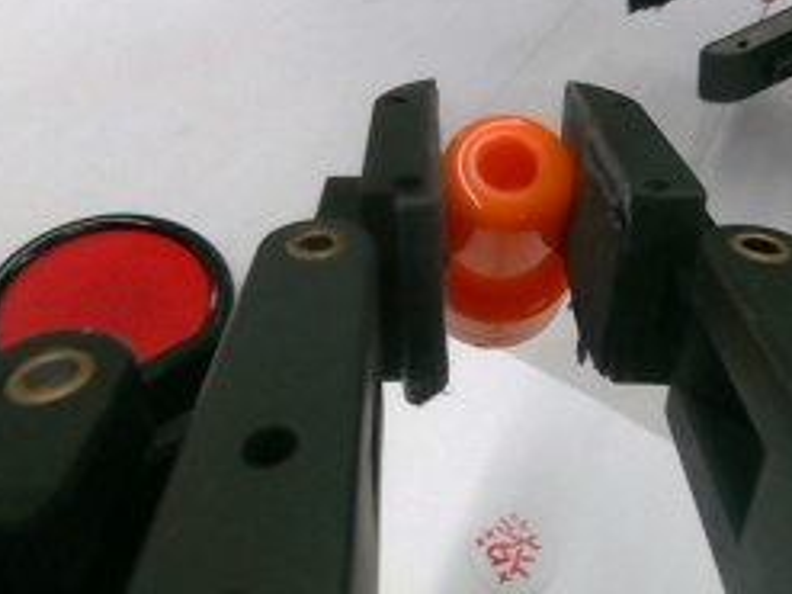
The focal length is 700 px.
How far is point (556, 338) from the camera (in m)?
0.223
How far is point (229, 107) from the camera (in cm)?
27.6
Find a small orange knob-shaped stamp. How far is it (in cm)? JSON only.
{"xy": [505, 158], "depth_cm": 10.4}
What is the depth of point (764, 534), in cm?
6.2
